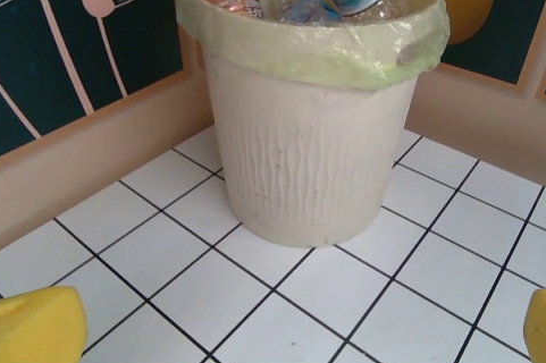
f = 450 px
Can you tell me the distance from the gripper's fingers to the bin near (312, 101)? Round it.
approx. 0.33 m
